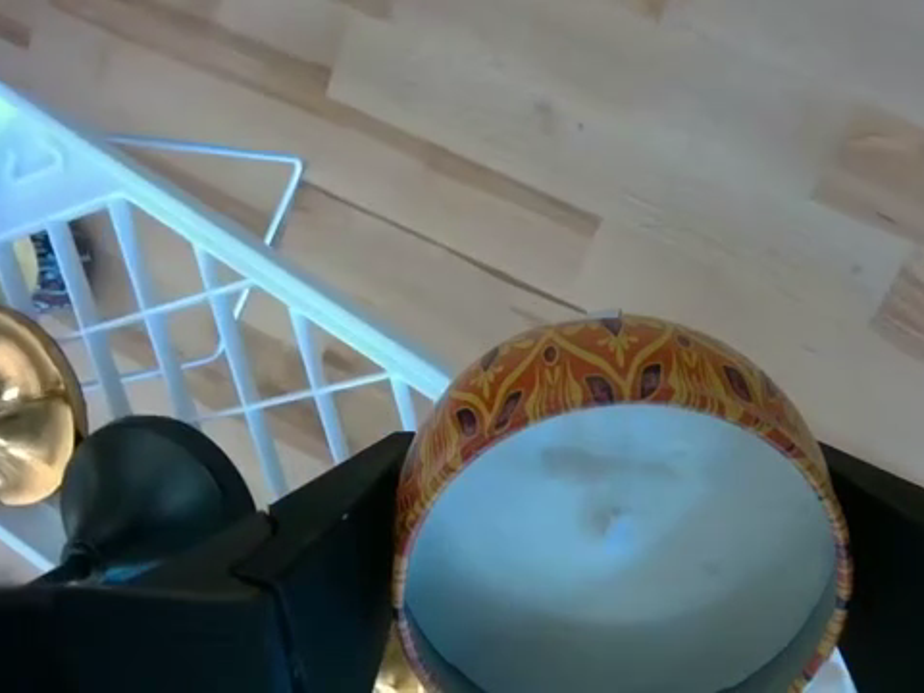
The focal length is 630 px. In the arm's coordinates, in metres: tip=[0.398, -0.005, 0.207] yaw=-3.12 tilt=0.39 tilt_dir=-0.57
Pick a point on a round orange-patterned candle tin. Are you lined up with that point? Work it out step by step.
Round orange-patterned candle tin: pixel (618, 511)
Going straight down, the gripper lands at: (603, 461)
Offset right in the image ≈ 0.008 m
Offset up in the image ≈ 0.001 m
Image right, in the arm's axes = (cos(yaw), sin(yaw)) = (cos(-3.12), sin(-3.12)) = (-1.000, -0.022)
Image up, in the arm's axes = (-sin(yaw), cos(yaw)) = (0.022, -1.000)
Move = offset right × image right + offset up × image up = 0.008 × (-1.000, -0.022) + 0.001 × (0.022, -1.000) = (-0.008, -0.001) m
Target = tip + move = (0.398, -0.005) + (-0.008, -0.001) = (0.390, -0.006) m
Distance to move = √((-0.008)² + (-0.001)²) = 0.008 m
Lined up (within 0.02 m)? 0.008 < 0.02, so yes
